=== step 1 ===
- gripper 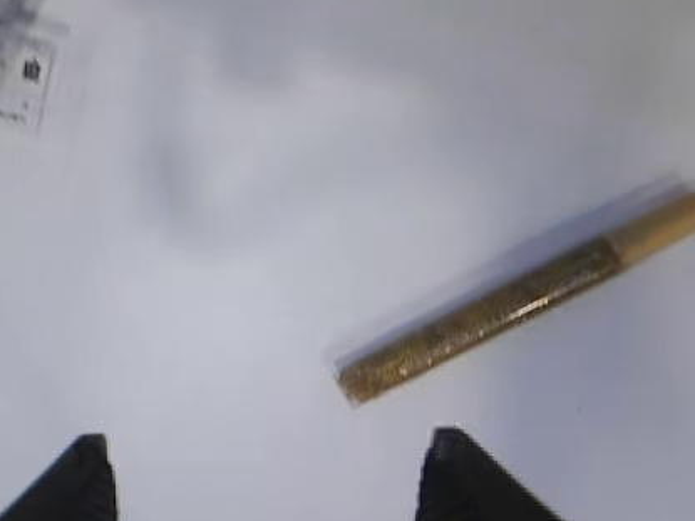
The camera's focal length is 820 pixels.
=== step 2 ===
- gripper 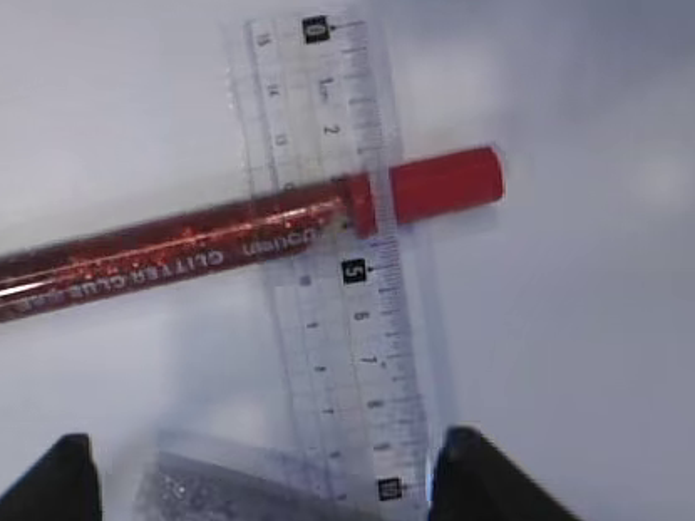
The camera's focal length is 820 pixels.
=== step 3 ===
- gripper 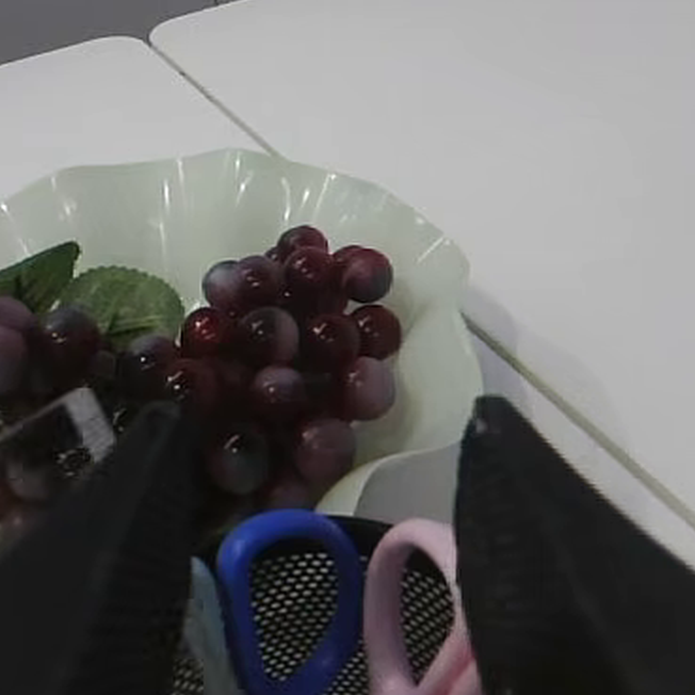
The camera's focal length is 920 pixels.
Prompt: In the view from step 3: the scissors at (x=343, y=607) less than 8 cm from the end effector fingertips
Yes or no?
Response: yes

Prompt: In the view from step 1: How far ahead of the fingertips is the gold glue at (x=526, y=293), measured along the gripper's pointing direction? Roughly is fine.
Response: approx. 14 cm

